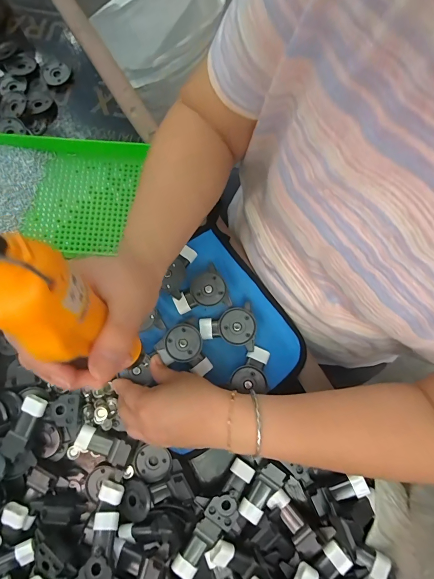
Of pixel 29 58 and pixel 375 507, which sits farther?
pixel 29 58

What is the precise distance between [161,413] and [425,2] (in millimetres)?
327

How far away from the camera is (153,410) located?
0.941ft

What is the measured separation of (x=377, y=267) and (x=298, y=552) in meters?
0.302

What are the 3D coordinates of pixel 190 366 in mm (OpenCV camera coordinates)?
(-32, 90, 369)

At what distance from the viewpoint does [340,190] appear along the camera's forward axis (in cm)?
24.7

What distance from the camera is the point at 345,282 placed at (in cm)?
29.1

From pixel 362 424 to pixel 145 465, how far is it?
0.241 metres

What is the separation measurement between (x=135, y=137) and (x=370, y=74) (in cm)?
32.6

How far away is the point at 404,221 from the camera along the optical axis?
228 mm

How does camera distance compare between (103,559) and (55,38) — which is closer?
(103,559)

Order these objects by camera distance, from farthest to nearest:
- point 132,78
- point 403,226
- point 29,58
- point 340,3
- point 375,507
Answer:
point 132,78 > point 29,58 > point 375,507 > point 403,226 > point 340,3

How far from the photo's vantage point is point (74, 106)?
44.3 cm

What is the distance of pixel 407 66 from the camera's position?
18.5 centimetres

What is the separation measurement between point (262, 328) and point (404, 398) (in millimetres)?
159

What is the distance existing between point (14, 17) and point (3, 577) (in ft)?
2.388

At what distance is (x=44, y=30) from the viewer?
18.31 inches

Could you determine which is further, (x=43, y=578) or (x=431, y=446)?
(x=43, y=578)

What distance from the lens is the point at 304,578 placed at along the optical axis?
30.6 cm

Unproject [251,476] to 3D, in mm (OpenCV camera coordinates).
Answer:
(38, 211, 357)

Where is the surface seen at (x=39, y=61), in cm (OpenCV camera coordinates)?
(-25.7, -32.9, 45.0)

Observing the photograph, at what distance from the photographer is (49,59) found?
0.452m

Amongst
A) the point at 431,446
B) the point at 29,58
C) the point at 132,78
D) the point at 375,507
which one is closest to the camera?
the point at 431,446
